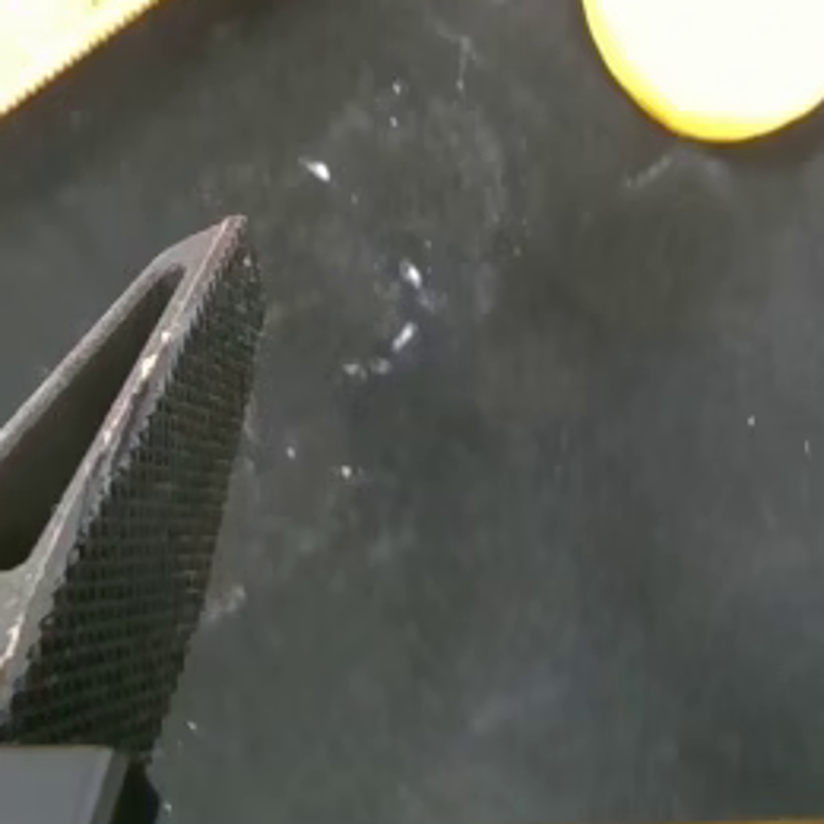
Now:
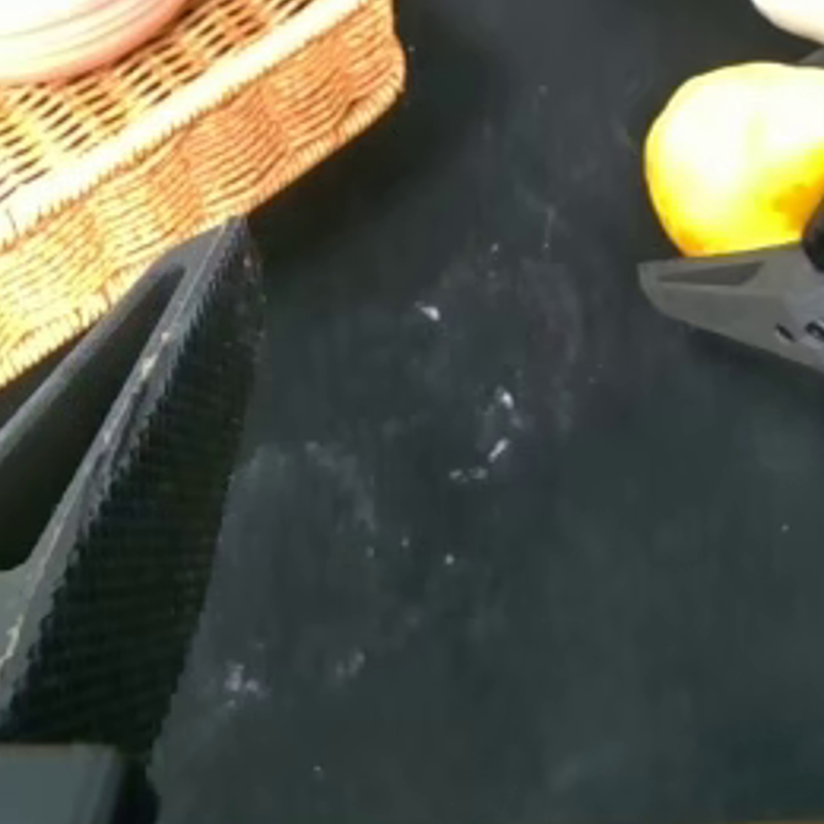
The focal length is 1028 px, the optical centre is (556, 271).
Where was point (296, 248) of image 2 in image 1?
[147, 92]
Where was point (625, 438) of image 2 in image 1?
[559, 319]
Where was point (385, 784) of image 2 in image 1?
[274, 739]
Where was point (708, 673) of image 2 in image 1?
[657, 594]
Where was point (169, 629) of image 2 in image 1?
on the gripper
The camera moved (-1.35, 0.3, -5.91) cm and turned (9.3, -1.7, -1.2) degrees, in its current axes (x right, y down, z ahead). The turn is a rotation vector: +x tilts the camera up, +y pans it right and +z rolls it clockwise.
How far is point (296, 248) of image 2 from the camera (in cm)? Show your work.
In image 1: (147, 92)
Lens distortion: small
Without the rotation = (147, 92) rotated by (-9.3, 1.7, 1.2) degrees = (190, 254)
Shift in x = 190 - 296 = -106 px
Pixels from centre = 190 - 556 = -366 px
Depth = (focal length * move right - pixels from centre * move ahead) / shift = (1028 * (-1.35) - (-366) * (-5.91)) / (-106) = (-1387.8 - 2163.06) / (-106) = -3550.86 / (-106) = 33.5 cm
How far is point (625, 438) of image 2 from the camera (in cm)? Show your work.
In image 1: (559, 319)
Lens distortion: small
Without the rotation = (559, 319) rotated by (-9.3, 1.7, 1.2) degrees = (587, 489)
Shift in y = 489 - 438 = 51 px
Pixels from centre = 489 - 271 = 218 px
Depth = (focal length * move down - pixels from centre * move ahead) / shift = (1028 * 0.3 - 218 * (-5.91)) / 51 = (308.4 - (-1288.38)) / 51 = 1596.78 / 51 = 31.3 cm
